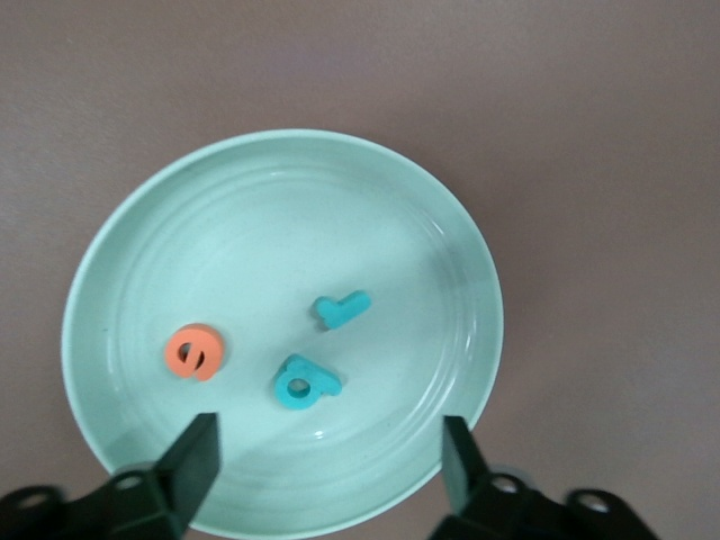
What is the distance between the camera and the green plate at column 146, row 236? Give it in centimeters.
Around 18.5 cm.

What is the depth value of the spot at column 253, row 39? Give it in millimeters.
Roughly 193 mm from the viewpoint.

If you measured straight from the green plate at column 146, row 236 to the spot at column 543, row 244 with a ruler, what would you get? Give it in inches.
That's roughly 8.2 in.

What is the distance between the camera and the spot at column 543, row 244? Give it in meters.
Roughly 0.250 m from the viewpoint.

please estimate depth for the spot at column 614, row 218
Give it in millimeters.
Maybe 258 mm.

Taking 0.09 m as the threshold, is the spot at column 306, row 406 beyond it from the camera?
Yes.

